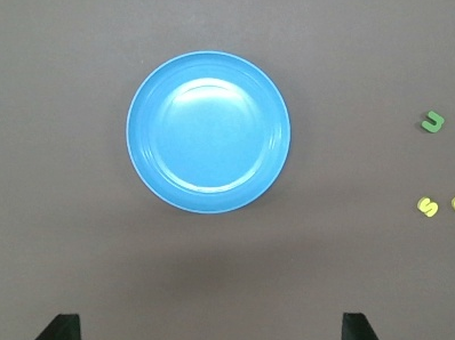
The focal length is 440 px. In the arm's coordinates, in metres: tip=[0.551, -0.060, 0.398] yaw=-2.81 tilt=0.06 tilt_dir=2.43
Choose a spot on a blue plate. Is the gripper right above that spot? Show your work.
Blue plate: at (207, 116)
Going straight down, the gripper lands at: (222, 160)
Offset right in the image ~ -0.017 m
Offset up in the image ~ 0.056 m
Image right, in the arm's axes = (cos(yaw), sin(yaw)) = (cos(-2.81), sin(-2.81)) = (-0.946, -0.326)
Image up, in the arm's axes = (-sin(yaw), cos(yaw)) = (0.326, -0.946)
Move = offset right * image right + offset up * image up = -0.017 * (-0.946, -0.326) + 0.056 * (0.326, -0.946) = (0.034, -0.047) m
New position = tip + move = (0.551, -0.060) + (0.034, -0.047) = (0.585, -0.107) m
Length of the move = sqrt(0.034**2 + (-0.047)**2) = 0.058 m
Lined up (within 0.02 m)? 0.058 >= 0.02, so no
